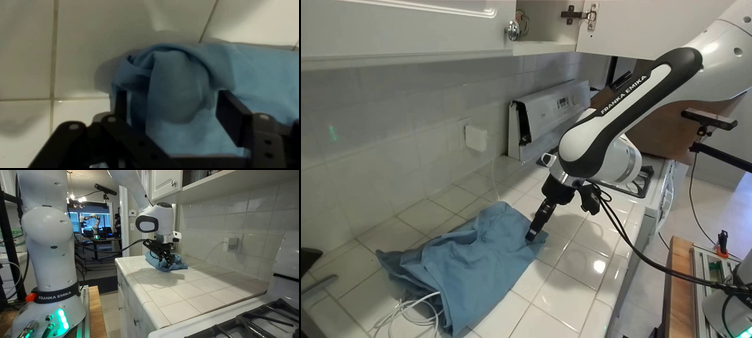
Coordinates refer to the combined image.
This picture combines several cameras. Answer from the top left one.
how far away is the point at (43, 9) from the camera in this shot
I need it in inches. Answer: It's 5.3 inches away.
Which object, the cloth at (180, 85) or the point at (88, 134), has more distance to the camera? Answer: It's the cloth at (180, 85).
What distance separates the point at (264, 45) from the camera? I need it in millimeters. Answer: Its depth is about 221 millimeters.
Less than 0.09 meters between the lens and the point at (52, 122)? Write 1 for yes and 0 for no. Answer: 0
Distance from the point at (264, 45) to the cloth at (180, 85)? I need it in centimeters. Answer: Approximately 10.5 centimeters.
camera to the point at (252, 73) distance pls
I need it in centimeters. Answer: I'd say 19.9 centimeters.
